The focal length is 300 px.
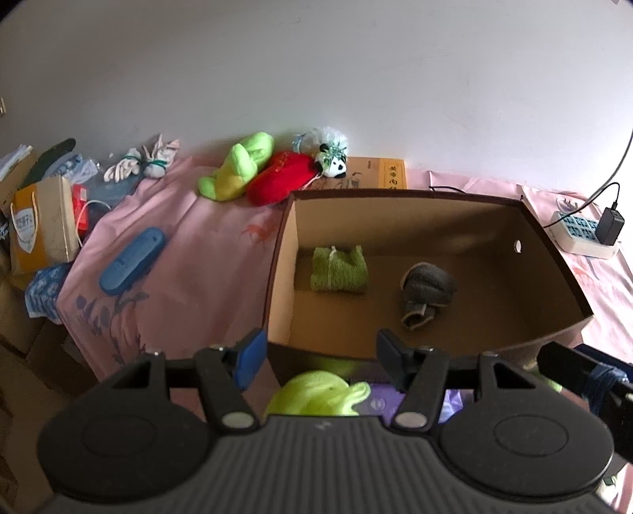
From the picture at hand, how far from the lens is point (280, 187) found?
0.513 m

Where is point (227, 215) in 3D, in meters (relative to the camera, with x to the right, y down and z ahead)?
(-0.186, -0.088, 0.525)

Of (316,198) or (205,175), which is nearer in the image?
(316,198)

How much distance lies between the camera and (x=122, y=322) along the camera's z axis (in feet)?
1.176

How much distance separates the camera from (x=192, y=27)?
436mm

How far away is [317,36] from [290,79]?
0.110 meters

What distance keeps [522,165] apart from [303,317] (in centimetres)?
60.3

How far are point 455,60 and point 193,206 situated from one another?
59.4cm

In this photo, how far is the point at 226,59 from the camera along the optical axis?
493mm

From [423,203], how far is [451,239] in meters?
0.080

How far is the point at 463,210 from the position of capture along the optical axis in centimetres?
36.3

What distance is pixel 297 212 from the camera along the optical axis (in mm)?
369

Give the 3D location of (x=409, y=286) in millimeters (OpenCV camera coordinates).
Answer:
(96, 28, 334)

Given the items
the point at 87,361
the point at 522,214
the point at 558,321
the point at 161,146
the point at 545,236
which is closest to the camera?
the point at 558,321

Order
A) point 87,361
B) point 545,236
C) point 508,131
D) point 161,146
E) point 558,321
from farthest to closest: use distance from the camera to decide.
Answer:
point 161,146 > point 508,131 > point 87,361 > point 545,236 > point 558,321

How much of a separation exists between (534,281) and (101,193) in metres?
0.886

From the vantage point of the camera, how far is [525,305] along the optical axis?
333mm

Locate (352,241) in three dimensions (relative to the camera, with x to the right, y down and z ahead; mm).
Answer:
(36, -28, 403)

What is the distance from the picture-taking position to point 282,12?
414mm

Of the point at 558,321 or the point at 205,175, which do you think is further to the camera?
the point at 205,175

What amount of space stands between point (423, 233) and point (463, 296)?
10.3 centimetres

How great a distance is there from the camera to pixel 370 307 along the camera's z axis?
360 mm

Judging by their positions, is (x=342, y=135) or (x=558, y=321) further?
(x=342, y=135)
